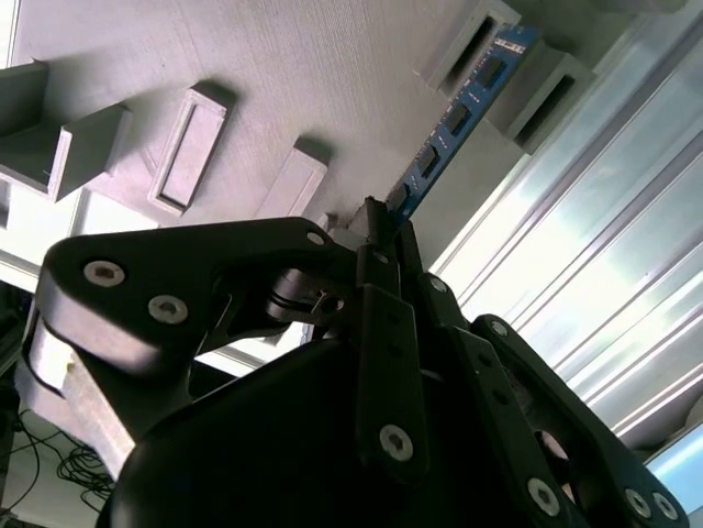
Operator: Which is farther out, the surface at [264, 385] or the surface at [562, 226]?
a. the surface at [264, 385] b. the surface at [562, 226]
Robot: b.
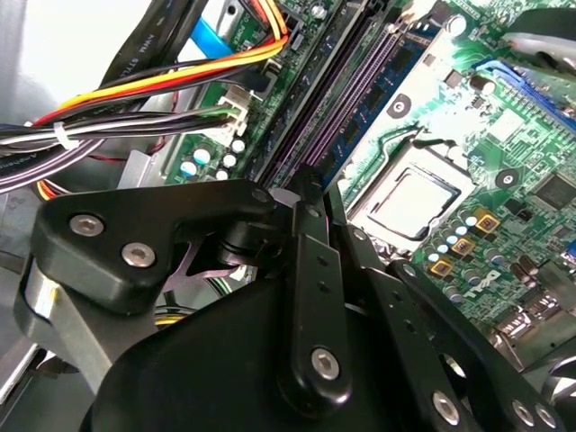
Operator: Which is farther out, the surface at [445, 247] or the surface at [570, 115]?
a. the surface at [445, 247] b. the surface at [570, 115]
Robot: a.
